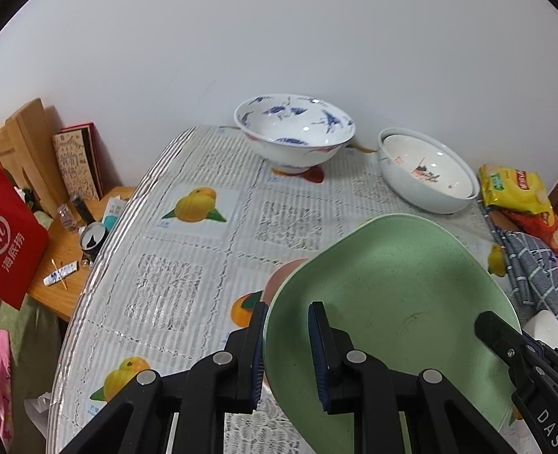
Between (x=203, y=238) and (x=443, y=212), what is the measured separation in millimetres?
350

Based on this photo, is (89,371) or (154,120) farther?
(154,120)

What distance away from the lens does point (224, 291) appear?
0.823ft

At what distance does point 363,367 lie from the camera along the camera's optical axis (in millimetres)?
68

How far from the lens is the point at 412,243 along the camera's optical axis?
5.72 inches

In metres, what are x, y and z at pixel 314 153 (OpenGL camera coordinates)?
(0.045, 0.096, -0.314)

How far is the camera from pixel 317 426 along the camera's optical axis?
87mm

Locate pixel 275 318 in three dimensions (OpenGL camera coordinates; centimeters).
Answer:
(-0.2, -4.0, -10.5)

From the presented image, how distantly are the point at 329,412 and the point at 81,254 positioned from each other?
0.60 meters

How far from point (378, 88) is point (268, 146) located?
25.1 cm

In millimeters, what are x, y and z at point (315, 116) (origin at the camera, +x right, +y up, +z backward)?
(62, 195, -411)

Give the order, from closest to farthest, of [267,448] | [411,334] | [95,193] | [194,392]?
[194,392] < [411,334] < [267,448] < [95,193]

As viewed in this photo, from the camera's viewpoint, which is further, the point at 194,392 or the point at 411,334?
the point at 411,334

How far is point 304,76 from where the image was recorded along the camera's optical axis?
0.39 meters

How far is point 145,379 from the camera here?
61 mm

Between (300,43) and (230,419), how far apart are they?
1.690 ft

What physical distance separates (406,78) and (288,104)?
0.733 ft

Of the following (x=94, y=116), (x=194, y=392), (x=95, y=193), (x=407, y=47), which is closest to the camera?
(x=194, y=392)

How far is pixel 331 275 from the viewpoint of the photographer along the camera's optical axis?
132mm

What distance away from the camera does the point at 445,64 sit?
1.012ft

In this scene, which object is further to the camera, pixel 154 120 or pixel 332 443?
pixel 154 120

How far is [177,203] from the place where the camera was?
1.069 feet

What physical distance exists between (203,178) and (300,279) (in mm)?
290
